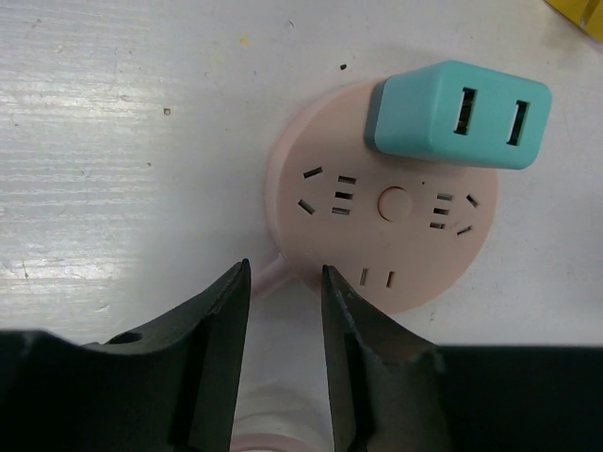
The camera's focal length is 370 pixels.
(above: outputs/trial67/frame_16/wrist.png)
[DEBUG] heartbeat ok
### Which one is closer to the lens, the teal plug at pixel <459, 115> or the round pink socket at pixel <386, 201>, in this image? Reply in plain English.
The closer one is the teal plug.

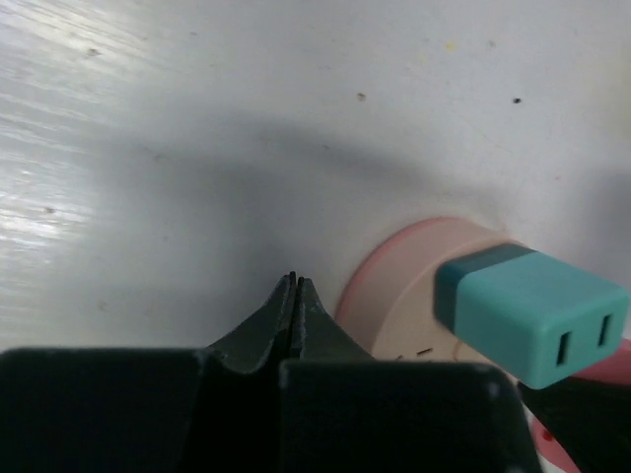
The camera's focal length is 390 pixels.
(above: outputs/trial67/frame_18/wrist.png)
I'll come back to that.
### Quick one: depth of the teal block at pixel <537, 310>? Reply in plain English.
Looks like 4 inches.

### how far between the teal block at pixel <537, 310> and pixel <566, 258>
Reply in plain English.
Roughly 5 inches in a straight line.

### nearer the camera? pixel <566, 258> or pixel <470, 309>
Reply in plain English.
The nearer one is pixel <470, 309>.

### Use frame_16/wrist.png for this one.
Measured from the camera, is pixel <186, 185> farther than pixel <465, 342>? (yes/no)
No.

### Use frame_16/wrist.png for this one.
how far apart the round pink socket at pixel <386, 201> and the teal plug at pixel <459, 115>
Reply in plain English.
Somewhere around 2 inches.

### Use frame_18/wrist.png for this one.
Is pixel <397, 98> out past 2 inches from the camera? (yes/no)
Yes.

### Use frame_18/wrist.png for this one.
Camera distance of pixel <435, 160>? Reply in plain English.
6 inches, roughly.

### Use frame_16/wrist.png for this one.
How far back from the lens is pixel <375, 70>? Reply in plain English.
That's 7 inches.

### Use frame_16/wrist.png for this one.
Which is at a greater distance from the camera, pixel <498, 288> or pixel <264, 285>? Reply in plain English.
Pixel <498, 288> is further away.

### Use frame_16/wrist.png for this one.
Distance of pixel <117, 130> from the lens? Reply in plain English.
The camera is 6 inches from pixel <117, 130>.

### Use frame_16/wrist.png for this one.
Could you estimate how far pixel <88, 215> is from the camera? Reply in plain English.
Somewhere near 6 inches.

